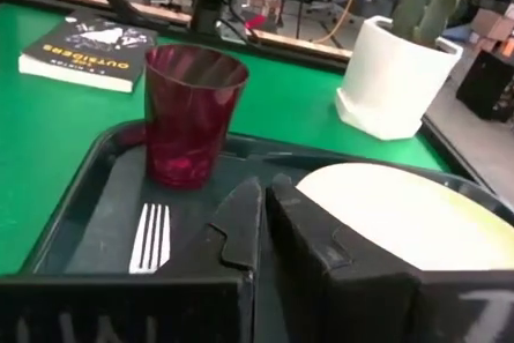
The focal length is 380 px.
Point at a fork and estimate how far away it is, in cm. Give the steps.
Pixel: (150, 252)
Endpoints: (135, 236), (169, 243)
Size in the image = sqrt((169 - 135)^2 + (243 - 236)^2) = 35 px
Physical size: about 2.7 cm
Depth = focal length * physical size / size in the image = 380 * 2.7 / 35 = 29.3 cm
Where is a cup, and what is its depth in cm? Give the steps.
Pixel: (196, 76)
Endpoints: (196, 46), (196, 187)
Size in the image = 187 - 46 = 141 px
Physical size: about 13.1 cm
Depth = focal length * physical size / size in the image = 380 * 13.1 / 141 = 35.3 cm
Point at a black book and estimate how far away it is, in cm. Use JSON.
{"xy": [89, 53], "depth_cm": 52.9}
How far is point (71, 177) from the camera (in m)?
0.339
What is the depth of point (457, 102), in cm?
372.2
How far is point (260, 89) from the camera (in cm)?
60.2
